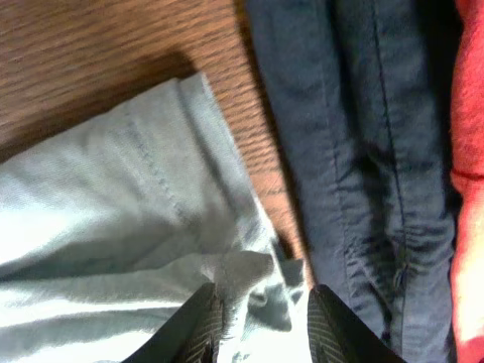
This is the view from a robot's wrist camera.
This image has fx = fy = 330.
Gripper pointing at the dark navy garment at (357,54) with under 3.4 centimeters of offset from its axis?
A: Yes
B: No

B

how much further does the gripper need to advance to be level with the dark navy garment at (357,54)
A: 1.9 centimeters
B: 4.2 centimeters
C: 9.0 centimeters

A

